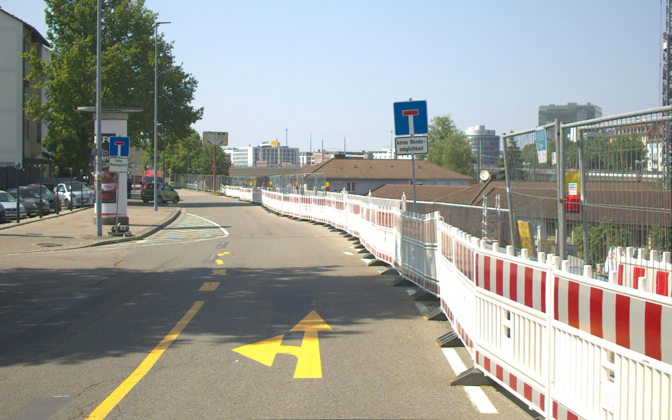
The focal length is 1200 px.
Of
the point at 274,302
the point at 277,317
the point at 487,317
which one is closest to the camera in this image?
the point at 487,317

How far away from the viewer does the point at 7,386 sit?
9.72 m

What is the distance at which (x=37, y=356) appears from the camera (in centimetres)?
1148

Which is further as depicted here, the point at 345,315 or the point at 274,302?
the point at 274,302

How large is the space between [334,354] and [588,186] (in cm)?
300

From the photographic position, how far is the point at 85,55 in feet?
261

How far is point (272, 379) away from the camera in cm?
970

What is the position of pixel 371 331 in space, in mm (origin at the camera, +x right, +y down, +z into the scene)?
(400, 1314, 12657)

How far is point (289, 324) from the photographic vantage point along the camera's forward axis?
43.8 feet

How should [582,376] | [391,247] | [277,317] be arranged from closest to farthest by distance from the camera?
1. [582,376]
2. [277,317]
3. [391,247]

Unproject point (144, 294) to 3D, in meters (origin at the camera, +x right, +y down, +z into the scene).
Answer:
(-2.75, 1.27, 17.35)

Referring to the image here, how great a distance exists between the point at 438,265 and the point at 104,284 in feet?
20.7

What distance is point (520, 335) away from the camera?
801cm

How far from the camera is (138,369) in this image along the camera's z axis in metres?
10.4

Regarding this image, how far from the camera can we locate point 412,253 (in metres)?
17.9

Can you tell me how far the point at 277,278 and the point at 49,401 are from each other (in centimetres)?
1063

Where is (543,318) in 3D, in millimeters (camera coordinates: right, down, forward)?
(1301, 695, 7447)

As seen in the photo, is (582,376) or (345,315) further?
(345,315)

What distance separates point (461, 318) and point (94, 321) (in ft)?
15.4

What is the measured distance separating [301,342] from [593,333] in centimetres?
570

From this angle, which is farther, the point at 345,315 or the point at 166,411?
the point at 345,315

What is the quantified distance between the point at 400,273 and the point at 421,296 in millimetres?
3673

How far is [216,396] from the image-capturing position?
8.95 meters
